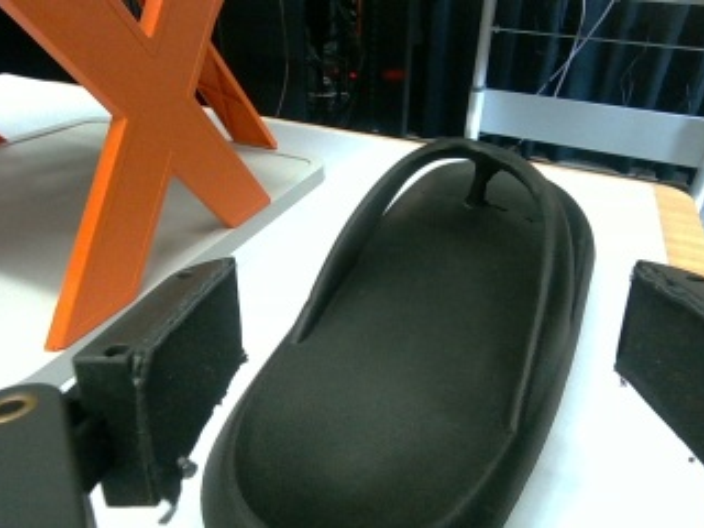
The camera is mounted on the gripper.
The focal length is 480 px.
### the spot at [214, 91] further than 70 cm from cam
no

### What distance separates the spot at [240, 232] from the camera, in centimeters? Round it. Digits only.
27

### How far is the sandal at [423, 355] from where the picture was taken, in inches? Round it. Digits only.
7

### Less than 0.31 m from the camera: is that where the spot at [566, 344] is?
yes

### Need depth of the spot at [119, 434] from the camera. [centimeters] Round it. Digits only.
7

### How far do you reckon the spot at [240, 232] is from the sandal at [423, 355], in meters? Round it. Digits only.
0.14

